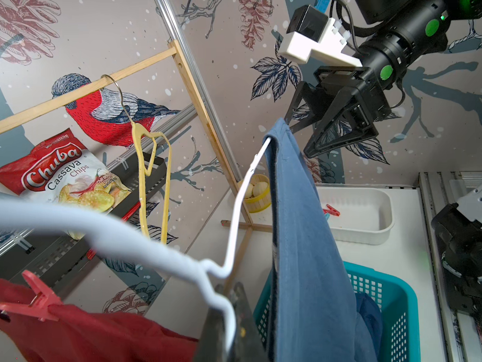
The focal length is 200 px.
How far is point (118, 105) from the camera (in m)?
0.652
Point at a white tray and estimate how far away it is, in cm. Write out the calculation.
Position in the image: (361, 215)
Edges: (354, 241), (355, 187)
Size in pixels = sqrt((355 - 354)^2 + (241 - 187)^2) = 54 px
Real size: about 16.9 cm
Distance from the camera = focal length * real size / size in pixels = 200 * 16.9 / 54 = 62.6 cm
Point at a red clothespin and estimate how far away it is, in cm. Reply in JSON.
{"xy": [46, 298], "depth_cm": 16.8}
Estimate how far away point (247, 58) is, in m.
0.720
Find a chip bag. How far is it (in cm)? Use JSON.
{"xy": [60, 174], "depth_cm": 47.0}
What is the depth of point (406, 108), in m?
0.588
